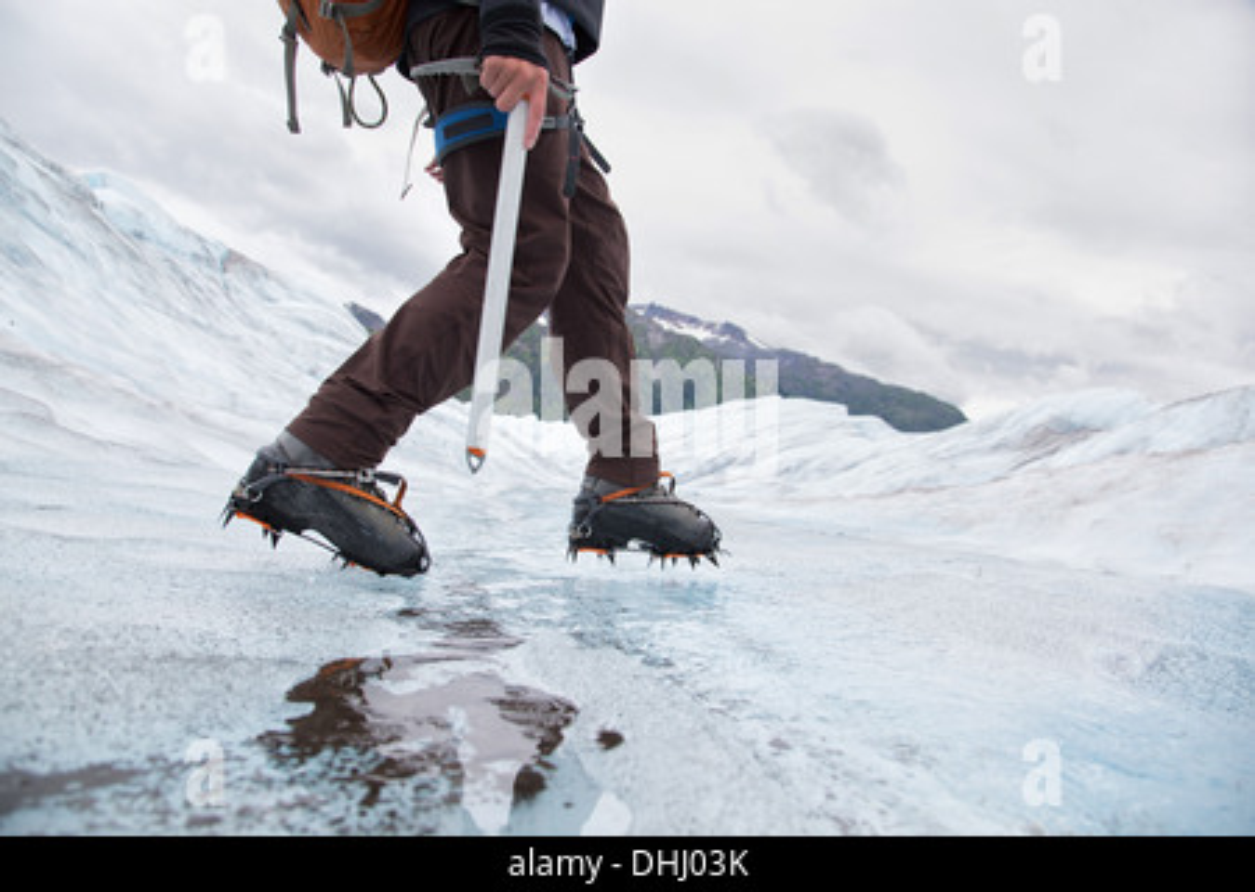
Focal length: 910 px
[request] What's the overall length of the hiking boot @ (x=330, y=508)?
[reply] 1.0 ft
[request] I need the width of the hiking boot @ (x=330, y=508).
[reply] 0.4 ft
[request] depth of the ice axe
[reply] 4.3 ft
